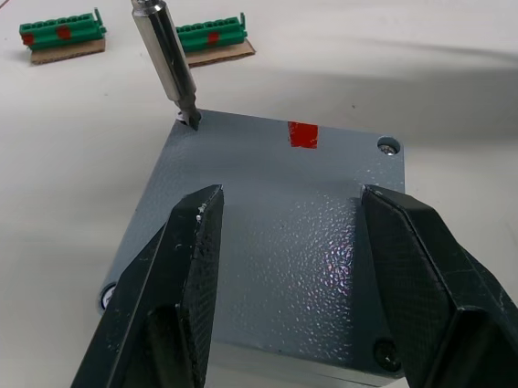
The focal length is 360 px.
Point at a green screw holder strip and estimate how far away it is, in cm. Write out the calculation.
Pixel: (74, 29)
Edge pixels: (60, 19), (65, 44)
Apparent size = √((65 − 60)² + (44 − 19)²) = 25 px
Actual size ≈ 1.6 cm
Depth = focal length × actual size / apparent size = 360 × 1.6 / 25 = 23.0 cm
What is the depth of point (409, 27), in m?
0.254
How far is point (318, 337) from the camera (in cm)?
8.6
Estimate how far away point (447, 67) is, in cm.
22.7
